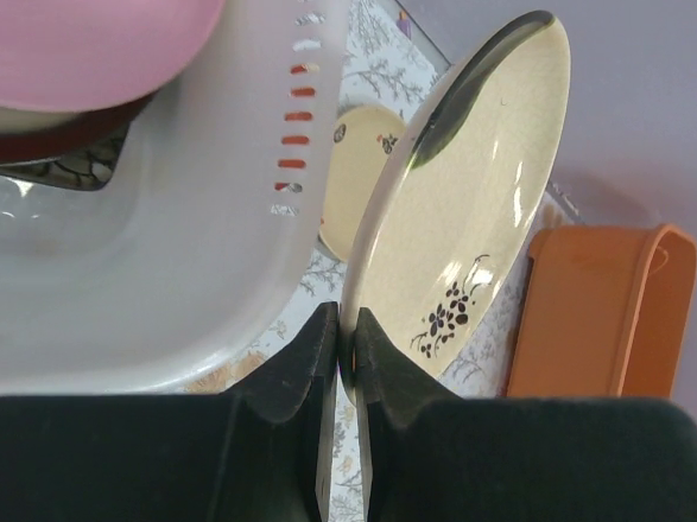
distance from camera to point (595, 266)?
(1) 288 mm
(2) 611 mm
2
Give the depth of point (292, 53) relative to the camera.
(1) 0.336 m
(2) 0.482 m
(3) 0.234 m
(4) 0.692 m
3
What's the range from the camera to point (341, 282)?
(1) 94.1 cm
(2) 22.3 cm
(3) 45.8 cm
3
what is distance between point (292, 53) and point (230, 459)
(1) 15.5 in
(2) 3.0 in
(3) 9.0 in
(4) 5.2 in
3
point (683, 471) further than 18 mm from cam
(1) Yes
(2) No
1
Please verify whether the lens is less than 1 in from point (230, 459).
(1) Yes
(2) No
2
